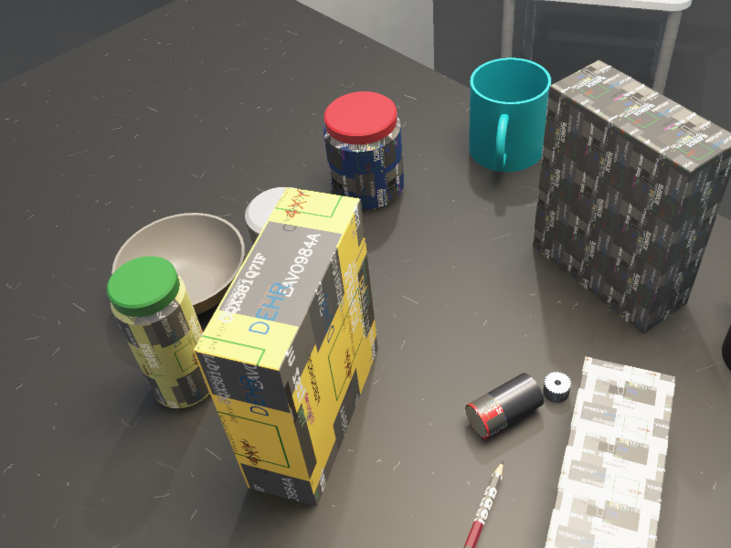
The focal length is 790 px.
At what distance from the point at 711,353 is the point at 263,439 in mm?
422

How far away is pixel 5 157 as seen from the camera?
102.4cm

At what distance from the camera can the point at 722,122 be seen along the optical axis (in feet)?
7.148

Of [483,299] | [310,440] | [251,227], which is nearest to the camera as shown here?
[310,440]

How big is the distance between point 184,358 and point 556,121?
391 millimetres

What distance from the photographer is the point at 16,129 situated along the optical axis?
3.492ft

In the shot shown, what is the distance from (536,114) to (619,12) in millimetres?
1967

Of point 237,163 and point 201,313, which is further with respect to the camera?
point 237,163

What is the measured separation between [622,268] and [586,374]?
0.136 meters

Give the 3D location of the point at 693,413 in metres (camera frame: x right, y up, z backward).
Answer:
(0.287, -0.122, -0.691)

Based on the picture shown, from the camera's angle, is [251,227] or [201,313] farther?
[201,313]

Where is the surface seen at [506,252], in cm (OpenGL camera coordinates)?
(15.0, 2.3, -83.8)

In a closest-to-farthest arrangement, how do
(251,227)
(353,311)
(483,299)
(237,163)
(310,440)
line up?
(310,440) < (353,311) < (251,227) < (483,299) < (237,163)

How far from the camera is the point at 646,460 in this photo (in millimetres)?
586

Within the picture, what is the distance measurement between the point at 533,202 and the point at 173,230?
1.308ft

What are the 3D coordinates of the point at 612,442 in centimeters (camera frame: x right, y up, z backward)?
(18.7, -12.8, -59.9)

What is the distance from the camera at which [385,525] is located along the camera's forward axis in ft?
2.116

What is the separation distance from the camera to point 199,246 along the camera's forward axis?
0.859 meters

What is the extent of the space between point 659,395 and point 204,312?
0.446m

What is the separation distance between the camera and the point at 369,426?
0.709 metres

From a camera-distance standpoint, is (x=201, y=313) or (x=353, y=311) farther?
(x=201, y=313)

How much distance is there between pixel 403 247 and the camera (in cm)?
85.5

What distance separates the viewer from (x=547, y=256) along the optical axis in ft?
2.706
